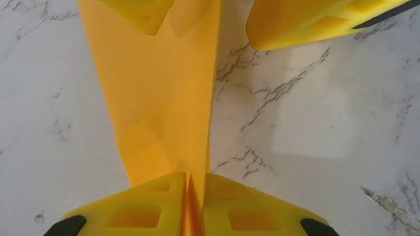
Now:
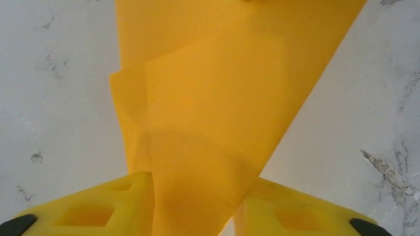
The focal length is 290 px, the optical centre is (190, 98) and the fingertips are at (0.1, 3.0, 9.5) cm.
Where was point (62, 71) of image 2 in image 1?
[66, 133]
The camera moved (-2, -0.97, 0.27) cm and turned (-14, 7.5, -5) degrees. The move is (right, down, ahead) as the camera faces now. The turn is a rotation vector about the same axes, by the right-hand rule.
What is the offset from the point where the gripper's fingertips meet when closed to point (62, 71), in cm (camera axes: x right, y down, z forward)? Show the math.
Match in image 1: (66, 133)
Lens distortion: small
Without the rotation = (66, 133) rotated by (14, -7.5, 5) degrees = (18, 48)
Disparity in x = 18 - 62 = -44 px
Pixels from centre = 18 - 190 = -172 px
Depth = (focal length * move right - pixels from centre * move ahead) / disparity = (290 * (-2) - (-172) * 0.27) / (-44) = (-580 - (-46.44)) / (-44) = -533.56 / (-44) = 12.1 cm
Right of the camera = (x - centre x) * depth / focal length = (62 - 190) * 12.1 / 290 = -5.3 cm
Down from the camera = (y - centre y) * depth / focal length = (71 - 98) * 12.1 / 290 = -1.1 cm
Offset = (right, down, depth) - fingertips = (-5.3, -1.1, 12.1) - (0.1, 3.0, 9.5) = (-5.4, -4.1, 2.6) cm
Is that point where the fingertips would close? no
